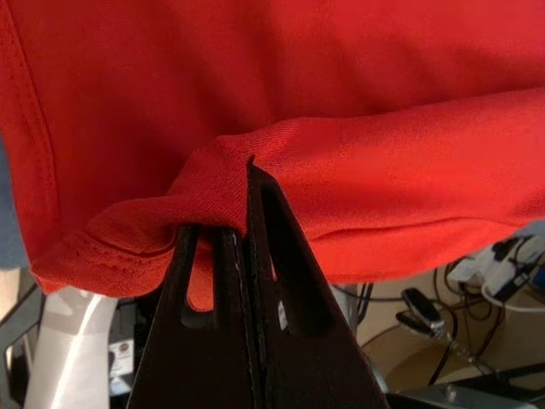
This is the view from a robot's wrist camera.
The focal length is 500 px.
Would the spot at (x=112, y=401) be farther from the viewpoint than the spot at (x=486, y=264)? Write 1 for yes and 0 for no.
Answer: 0
Farther one, the spot at (x=88, y=391) or the spot at (x=11, y=289)?
Answer: Probably the spot at (x=11, y=289).
what is distance of the spot at (x=136, y=315) to the camera
Answer: Roughly 66.0 cm.
Depth of the spot at (x=52, y=366) from the viewer?
Answer: It's roughly 58.3 cm from the lens.
How much is the distance from the spot at (x=112, y=401) to the spot at (x=52, y=366)?
Answer: Somewhere around 13.5 cm.
How far off is the spot at (x=486, y=264) from the spot at (x=136, y=315)?
Answer: roughly 89.4 cm
